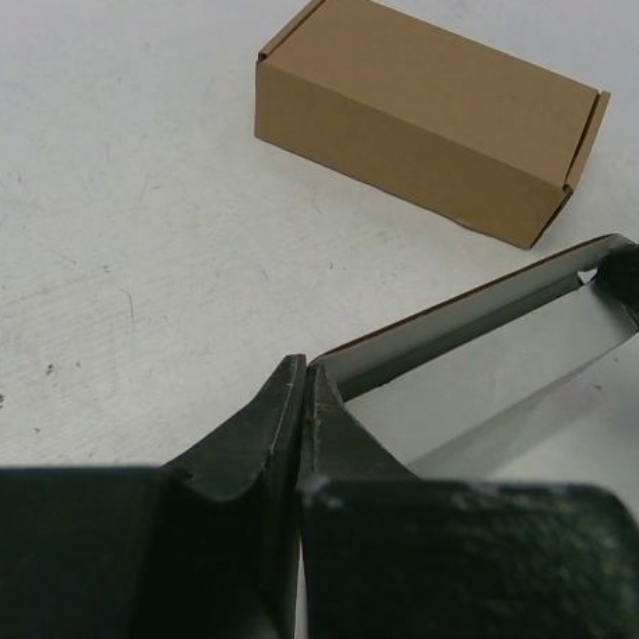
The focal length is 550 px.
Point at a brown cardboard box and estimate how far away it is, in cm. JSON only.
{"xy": [477, 136], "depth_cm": 28.0}
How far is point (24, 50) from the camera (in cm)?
35.2
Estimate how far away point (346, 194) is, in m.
0.32
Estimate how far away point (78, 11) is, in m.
0.38
